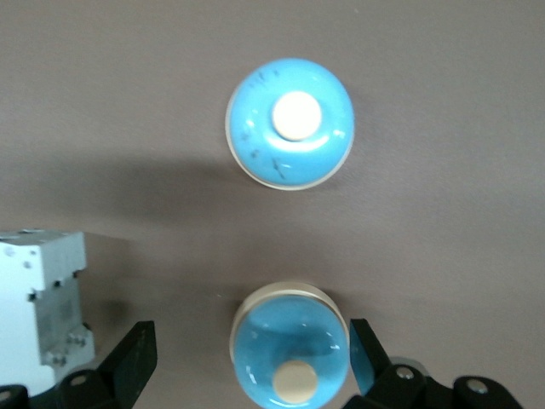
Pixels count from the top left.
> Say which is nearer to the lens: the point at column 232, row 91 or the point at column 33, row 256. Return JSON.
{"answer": "point at column 33, row 256"}
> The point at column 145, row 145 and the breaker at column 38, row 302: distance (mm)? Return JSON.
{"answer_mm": 89}
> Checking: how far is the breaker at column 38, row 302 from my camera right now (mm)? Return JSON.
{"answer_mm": 150}
